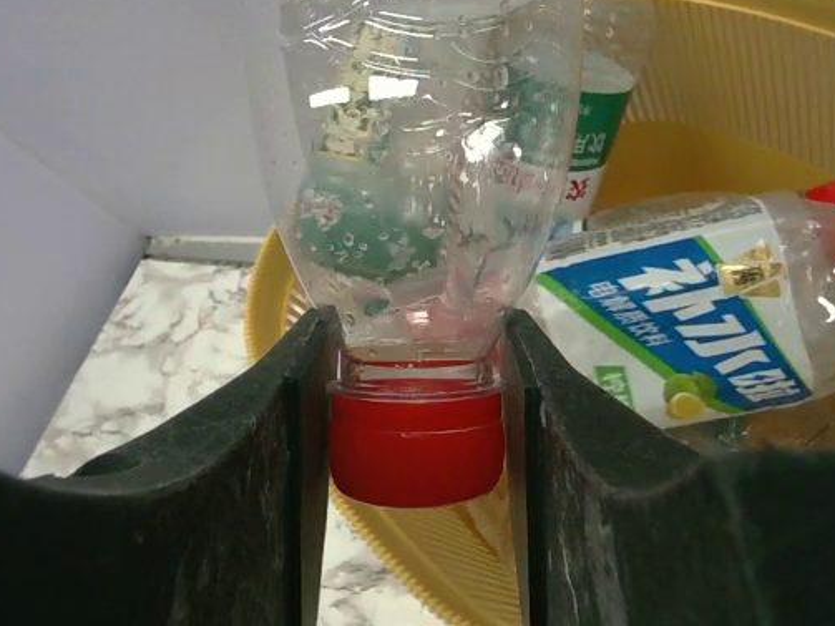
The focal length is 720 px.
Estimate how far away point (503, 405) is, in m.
0.122
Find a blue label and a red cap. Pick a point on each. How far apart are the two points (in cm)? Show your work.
Blue label: at (644, 293), depth ≈ 20.8 cm
Red cap: at (414, 447), depth ≈ 11.2 cm
Difference in the image plane ≈ 6.4 cm
Depth difference = 20.8 − 11.2 = 9.6 cm
Distance = √(difference in the image plane² + depth difference²) = √(6.4² + 9.6²) = 11.5 cm
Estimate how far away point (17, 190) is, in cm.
80.3
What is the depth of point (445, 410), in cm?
11.3
